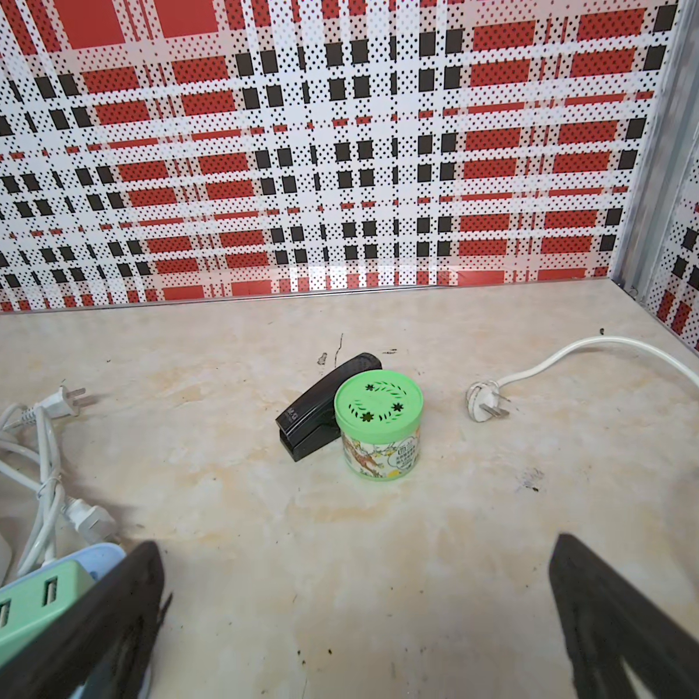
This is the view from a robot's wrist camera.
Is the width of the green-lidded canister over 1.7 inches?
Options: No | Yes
Yes
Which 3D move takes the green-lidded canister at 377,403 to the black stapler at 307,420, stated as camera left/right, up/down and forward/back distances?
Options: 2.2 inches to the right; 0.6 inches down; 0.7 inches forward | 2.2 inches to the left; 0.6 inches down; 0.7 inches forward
2.2 inches to the left; 0.6 inches down; 0.7 inches forward
